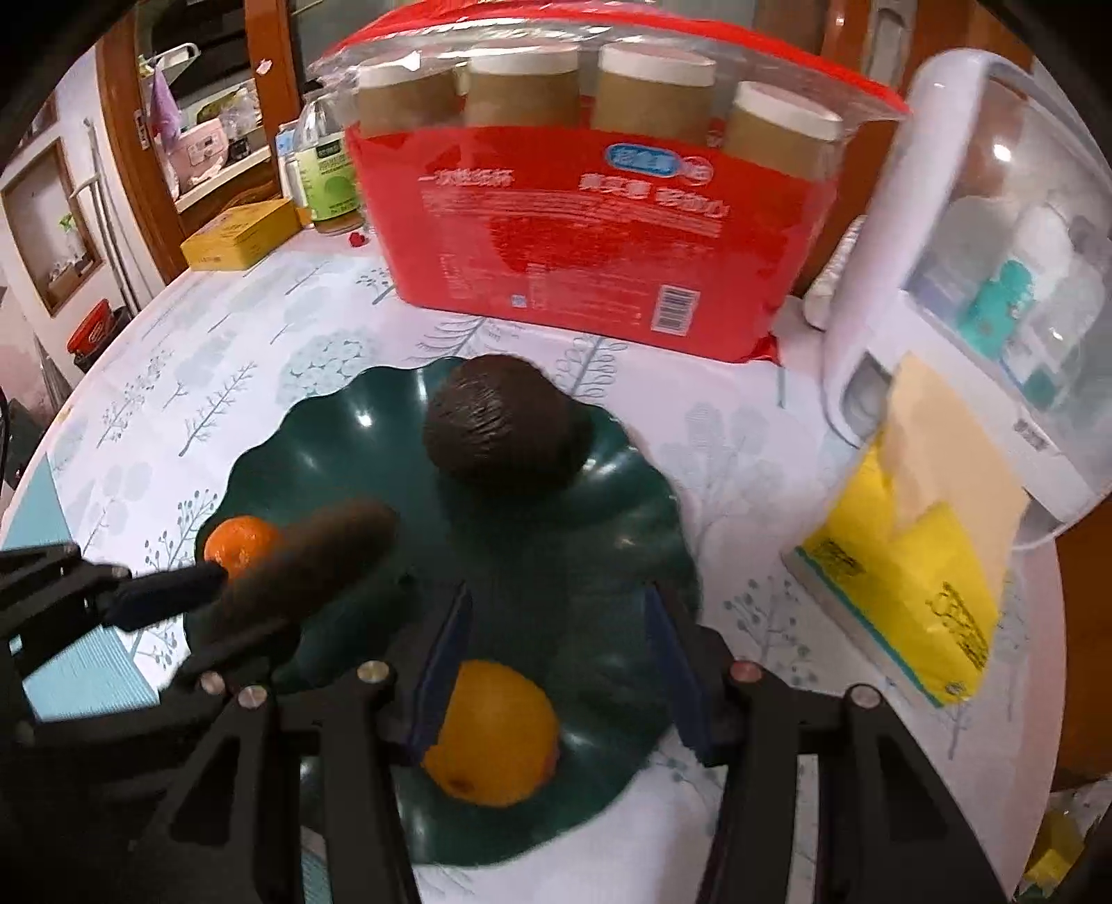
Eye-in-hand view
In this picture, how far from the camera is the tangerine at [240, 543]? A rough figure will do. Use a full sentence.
The distance from the camera to the tangerine at [240, 543] is 0.15 m.

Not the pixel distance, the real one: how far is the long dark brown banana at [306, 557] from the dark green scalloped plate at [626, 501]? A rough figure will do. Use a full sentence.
Going straight from the long dark brown banana at [306, 557] to the dark green scalloped plate at [626, 501] covers 0.14 m.

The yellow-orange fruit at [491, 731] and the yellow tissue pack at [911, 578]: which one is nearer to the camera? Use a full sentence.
Between the yellow-orange fruit at [491, 731] and the yellow tissue pack at [911, 578], the one more in the foreground is the yellow-orange fruit.

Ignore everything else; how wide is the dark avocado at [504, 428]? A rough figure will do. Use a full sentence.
The dark avocado at [504, 428] measures 0.07 m across.

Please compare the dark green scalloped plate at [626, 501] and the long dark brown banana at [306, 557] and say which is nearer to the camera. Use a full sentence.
In this photo, of the dark green scalloped plate at [626, 501] and the long dark brown banana at [306, 557], the one closer to the camera is the long dark brown banana.

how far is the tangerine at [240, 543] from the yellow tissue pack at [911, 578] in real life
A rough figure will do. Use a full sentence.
The actual distance between the yellow tissue pack at [911, 578] and the tangerine at [240, 543] is close to 0.29 m.

